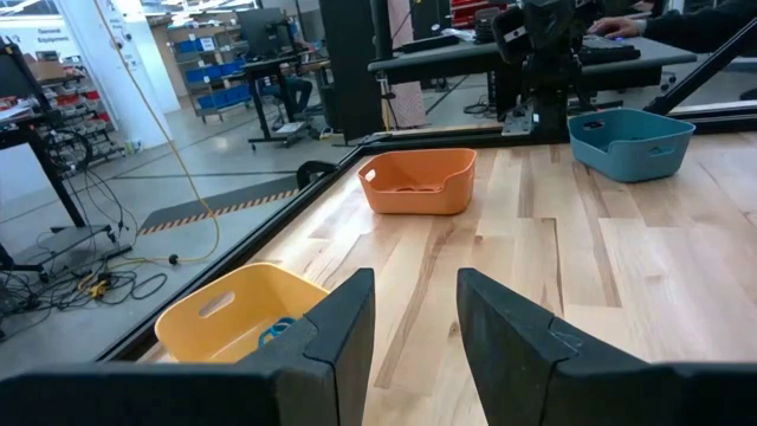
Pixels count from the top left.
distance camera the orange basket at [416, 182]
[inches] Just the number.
23.2

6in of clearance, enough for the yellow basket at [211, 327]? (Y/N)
Y

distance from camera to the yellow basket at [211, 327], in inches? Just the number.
13.0

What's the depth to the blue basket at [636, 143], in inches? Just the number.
18.1

